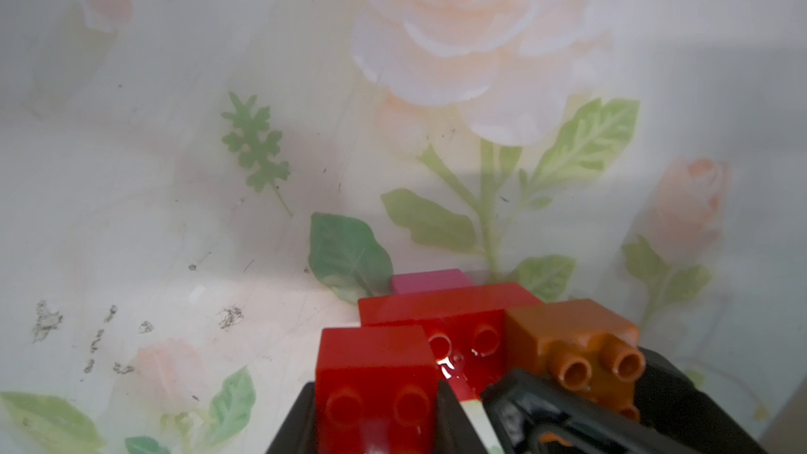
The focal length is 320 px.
[request] If a function returns true when its first argument is nearer the camera, does `check(the pink brick seen at 430,280, the square red brick seen at 374,388)` return true?
[reply] No
[request] With y pointing up, when moving the mouse from the pink brick seen at 430,280 to the square red brick seen at 374,388, is the vertical offset negative or positive?
[reply] Negative
